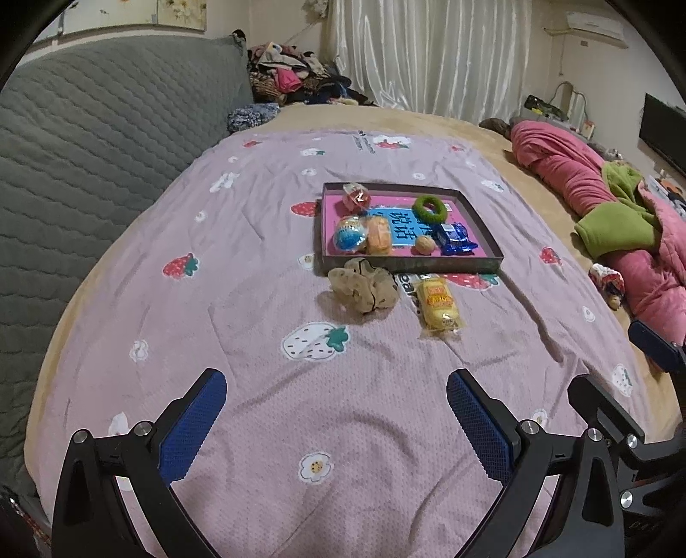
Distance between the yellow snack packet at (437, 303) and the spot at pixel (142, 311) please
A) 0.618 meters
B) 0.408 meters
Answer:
B
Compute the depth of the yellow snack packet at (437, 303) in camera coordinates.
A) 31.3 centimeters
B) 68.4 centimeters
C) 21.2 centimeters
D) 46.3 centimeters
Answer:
A
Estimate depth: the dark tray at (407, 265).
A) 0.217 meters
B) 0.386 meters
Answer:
B
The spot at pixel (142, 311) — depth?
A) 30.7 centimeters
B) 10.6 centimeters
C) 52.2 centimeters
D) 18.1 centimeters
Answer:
A
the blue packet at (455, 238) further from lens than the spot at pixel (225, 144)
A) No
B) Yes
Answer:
A
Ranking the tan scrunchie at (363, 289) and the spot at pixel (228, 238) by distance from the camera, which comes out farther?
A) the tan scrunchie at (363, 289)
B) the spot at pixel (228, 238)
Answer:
B
